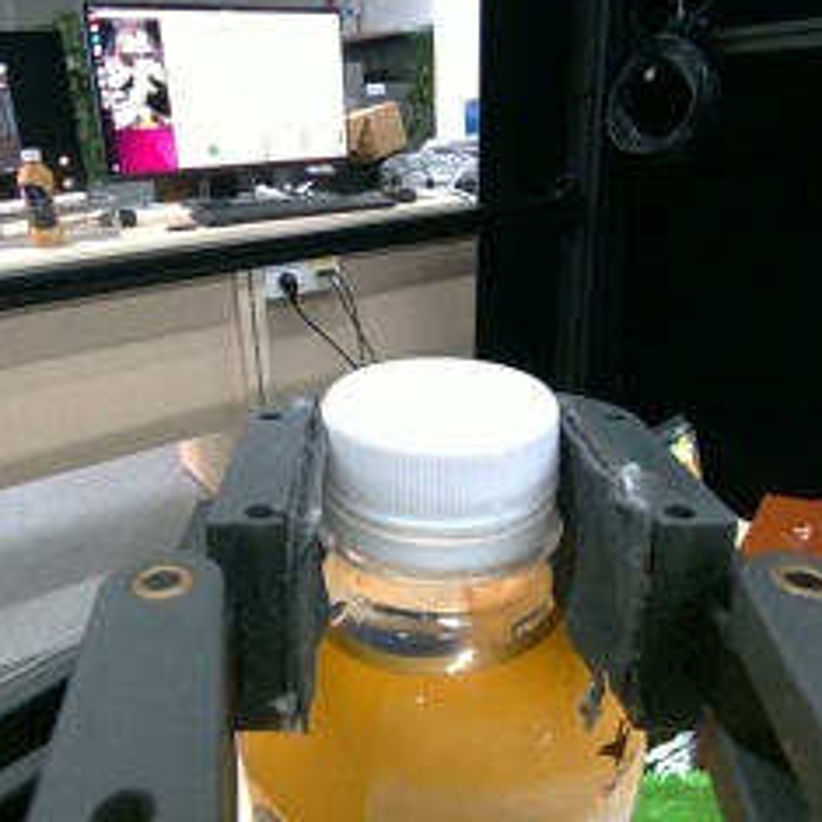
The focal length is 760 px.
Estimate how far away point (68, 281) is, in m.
0.894
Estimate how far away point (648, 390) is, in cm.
135.8
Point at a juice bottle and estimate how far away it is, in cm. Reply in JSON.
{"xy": [470, 725], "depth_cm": 8.8}
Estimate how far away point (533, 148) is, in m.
1.258
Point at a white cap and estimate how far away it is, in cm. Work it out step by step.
Position in the image: (442, 424)
Opposite edges: (327, 465), (557, 465)
Size in the image = 557 − 327 = 230 px
Actual size ≈ 2.8 cm
Distance from the camera = focal length × actual size / size in the image = 760 × 2.8 / 230 = 9.3 cm
